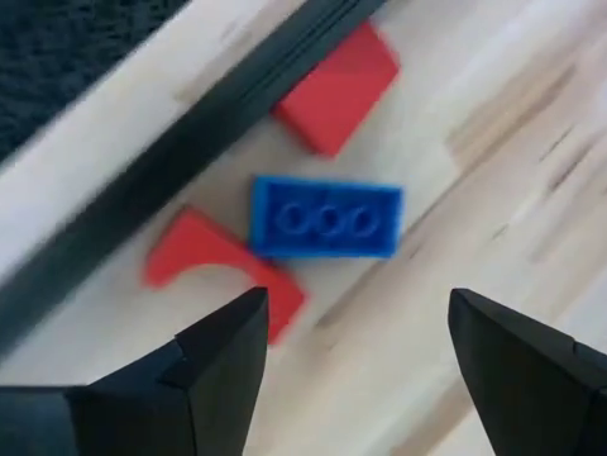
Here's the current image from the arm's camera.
distant one of the surface at (38, 161), the blue block at (326, 218) - the blue block at (326, 218)
distance from camera to the surface at (251, 31) - 15.2 cm
the surface at (223, 432) distance from lens - 7.1 cm
the surface at (132, 157) depth from viewpoint - 14.8 cm
